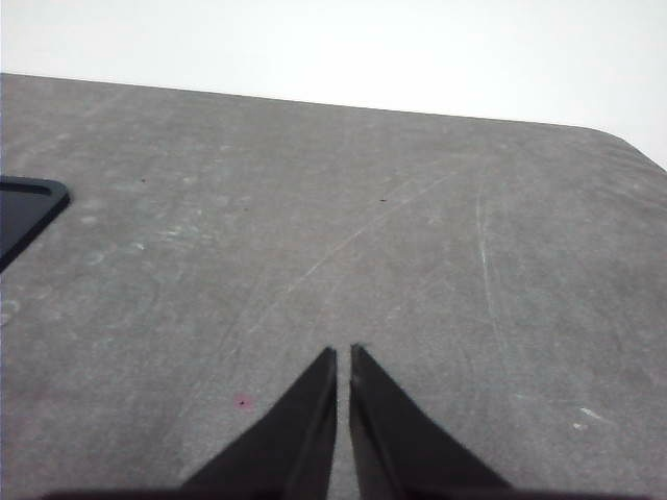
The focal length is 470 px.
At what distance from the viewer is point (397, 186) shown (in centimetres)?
48.7

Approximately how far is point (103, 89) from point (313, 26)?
296 mm

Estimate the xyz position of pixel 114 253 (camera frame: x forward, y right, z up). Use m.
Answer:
(0.345, -0.166, -0.004)

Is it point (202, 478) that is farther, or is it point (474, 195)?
point (474, 195)

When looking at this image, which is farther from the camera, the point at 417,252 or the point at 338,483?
the point at 417,252

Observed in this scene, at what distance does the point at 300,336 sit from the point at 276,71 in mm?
484

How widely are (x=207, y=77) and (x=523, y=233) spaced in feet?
1.586

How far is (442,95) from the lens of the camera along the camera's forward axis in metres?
0.686

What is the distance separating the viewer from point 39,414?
23.2 cm

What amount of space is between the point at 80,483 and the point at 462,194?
1.317ft

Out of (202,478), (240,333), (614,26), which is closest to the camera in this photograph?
(202,478)

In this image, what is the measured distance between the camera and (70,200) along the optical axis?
39.8cm

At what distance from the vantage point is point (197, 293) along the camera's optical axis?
31.8 centimetres

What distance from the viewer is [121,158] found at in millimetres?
474

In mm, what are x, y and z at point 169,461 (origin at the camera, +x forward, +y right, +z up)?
(219, -80, -99)

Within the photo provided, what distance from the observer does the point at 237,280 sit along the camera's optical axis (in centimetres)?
33.3

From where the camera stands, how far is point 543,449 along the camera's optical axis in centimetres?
24.5

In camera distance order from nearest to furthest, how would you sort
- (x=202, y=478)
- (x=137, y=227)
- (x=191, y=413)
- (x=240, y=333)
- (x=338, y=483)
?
(x=202, y=478), (x=338, y=483), (x=191, y=413), (x=240, y=333), (x=137, y=227)

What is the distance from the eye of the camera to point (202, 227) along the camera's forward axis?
38.6 cm

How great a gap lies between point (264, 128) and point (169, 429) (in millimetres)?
425

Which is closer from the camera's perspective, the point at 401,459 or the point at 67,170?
the point at 401,459

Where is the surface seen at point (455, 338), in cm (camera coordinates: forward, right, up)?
(30.8, 7.4, -5.8)

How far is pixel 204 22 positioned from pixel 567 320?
57.2 cm
